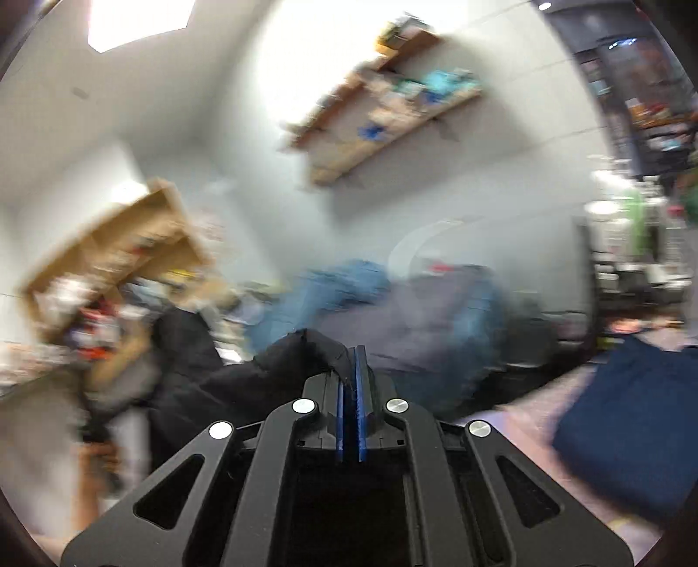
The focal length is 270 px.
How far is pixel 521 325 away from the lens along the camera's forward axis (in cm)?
105.7

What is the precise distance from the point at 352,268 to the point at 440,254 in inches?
25.80

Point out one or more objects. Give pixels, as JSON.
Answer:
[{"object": "jacket", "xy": [245, 379]}]

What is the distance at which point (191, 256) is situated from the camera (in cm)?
154.8

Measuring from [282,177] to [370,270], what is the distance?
3.427ft

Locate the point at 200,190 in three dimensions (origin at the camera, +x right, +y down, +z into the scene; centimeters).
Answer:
(-163.4, -105.1, 254.6)

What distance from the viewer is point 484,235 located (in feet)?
3.926

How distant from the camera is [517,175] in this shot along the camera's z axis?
91.7 cm

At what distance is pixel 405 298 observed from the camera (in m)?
1.381

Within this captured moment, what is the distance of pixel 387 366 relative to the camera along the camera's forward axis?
1.002m

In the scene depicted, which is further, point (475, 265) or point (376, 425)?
point (475, 265)

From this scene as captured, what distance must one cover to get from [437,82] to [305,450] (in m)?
1.191

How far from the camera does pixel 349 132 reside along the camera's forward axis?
4.319ft

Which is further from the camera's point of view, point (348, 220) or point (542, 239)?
point (348, 220)

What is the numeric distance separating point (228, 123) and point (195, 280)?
1581 mm

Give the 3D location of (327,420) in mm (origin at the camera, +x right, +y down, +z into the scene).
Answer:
(-6, 43, 77)

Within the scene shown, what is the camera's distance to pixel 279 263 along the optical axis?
280.1 centimetres

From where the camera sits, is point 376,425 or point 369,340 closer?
point 376,425
